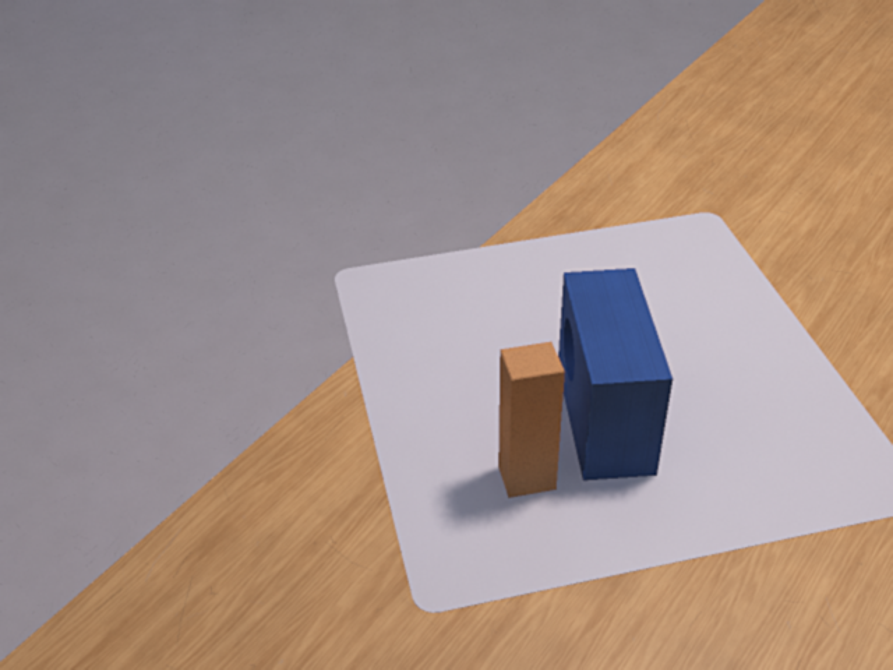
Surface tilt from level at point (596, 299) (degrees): 0
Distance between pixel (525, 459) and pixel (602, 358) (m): 0.085
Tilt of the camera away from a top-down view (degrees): 49
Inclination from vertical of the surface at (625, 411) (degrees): 0
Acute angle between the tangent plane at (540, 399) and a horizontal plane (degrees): 90
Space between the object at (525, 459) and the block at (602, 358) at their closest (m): 0.020
